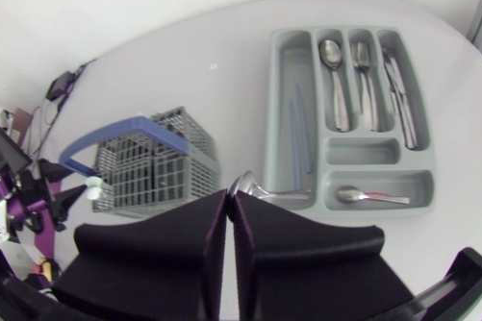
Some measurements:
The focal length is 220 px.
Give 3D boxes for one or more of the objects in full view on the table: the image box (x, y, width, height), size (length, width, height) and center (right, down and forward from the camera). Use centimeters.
gray cutlery basket: [60, 107, 160, 112]; [28.8, 15.0, 21.3]; [-19.6, 2.7, 33.9] cm
gray cutlery tray: [262, 26, 174, 191]; [35.6, 30.3, 5.7]; [19.4, -8.5, 32.5] cm

